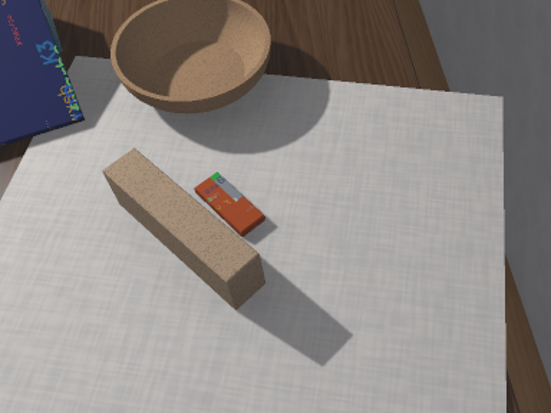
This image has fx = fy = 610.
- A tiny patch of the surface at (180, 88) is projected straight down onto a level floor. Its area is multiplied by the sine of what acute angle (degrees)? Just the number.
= 90
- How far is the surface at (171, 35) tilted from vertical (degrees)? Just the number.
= 51
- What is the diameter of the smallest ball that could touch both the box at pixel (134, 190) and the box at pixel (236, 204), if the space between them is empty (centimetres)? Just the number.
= 1.3
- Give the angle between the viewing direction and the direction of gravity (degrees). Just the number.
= 35
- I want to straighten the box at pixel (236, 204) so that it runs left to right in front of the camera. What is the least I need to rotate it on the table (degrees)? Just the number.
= 49
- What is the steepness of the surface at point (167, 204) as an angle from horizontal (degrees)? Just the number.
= 0
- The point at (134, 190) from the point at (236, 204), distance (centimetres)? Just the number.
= 6.6
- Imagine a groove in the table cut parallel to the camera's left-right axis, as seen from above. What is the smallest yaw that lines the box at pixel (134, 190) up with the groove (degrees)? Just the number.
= 46
